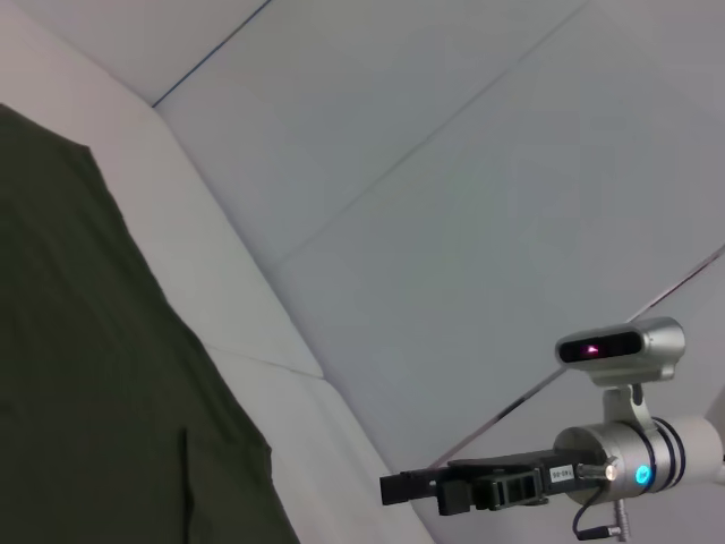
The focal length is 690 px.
I'd like the distance from the camera to the spot at (585, 59). Report lengths in inches. Number only.

38.2

What's the camera depth reading for the spot at (135, 214)? Report lengths in inches. Number only.

30.7

is the spot at (488, 117) closer than 82 in to the camera

yes

Tell me the distance from the camera to the spot at (307, 20). Report lengths in inches. Number only.

44.7

What is the distance between the camera and the spot at (286, 130)? Report lengths in inches. Number only.

43.9

Along the viewing direction, how far away is the spot at (138, 117)? Report lengths in inches. Number only.

42.5

Tell me how far into the scene the spot at (446, 30) sits, measured from the camera. Report lengths in inches. Number only.

41.4

How far apart, point to point, are the spot at (138, 117) and the spot at (488, 117)? Report lengths in inches. Number only.

21.1

